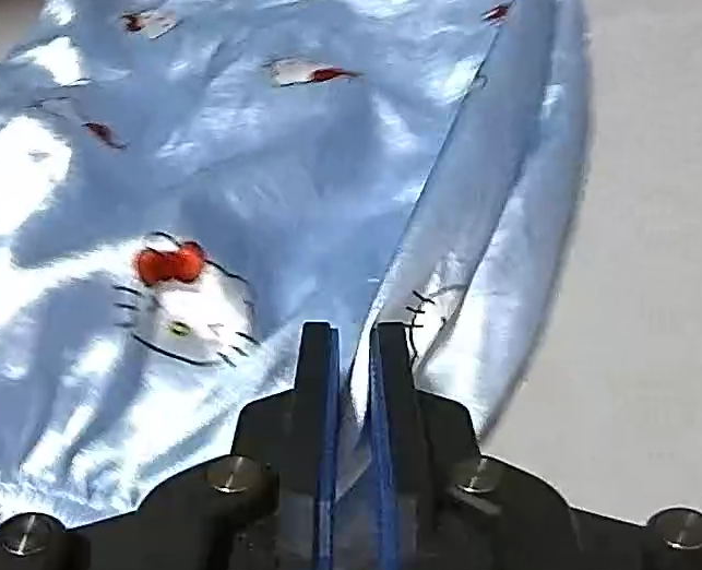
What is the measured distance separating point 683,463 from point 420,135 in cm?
11.4

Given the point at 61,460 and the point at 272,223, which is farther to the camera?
the point at 272,223

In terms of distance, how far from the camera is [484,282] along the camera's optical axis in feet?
0.50

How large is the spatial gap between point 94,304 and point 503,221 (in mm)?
98

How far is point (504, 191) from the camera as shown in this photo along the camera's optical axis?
168mm

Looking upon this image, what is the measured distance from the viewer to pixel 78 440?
12.6 centimetres

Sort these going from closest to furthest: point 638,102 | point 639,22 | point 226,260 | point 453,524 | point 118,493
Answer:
point 453,524
point 118,493
point 226,260
point 638,102
point 639,22

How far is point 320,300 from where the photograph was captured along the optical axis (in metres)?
0.15

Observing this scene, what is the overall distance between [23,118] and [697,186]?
193 millimetres

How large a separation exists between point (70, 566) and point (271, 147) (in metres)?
0.13

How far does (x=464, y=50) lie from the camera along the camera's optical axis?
224 mm

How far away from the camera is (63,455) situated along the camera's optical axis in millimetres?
125

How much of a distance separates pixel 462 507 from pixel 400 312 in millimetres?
64

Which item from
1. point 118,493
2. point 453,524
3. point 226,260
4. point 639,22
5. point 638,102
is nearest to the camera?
point 453,524

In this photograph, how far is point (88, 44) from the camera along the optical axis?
10.26 inches

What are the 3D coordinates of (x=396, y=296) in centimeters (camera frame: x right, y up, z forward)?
(1.0, -0.3, 14.5)

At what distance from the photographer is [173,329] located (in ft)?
0.46

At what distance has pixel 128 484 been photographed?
0.12 m

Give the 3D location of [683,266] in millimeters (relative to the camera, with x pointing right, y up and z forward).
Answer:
(85, 2, 159)

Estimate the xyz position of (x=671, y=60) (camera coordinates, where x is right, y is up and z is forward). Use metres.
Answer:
(0.120, 0.079, 0.220)

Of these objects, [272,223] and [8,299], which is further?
[272,223]
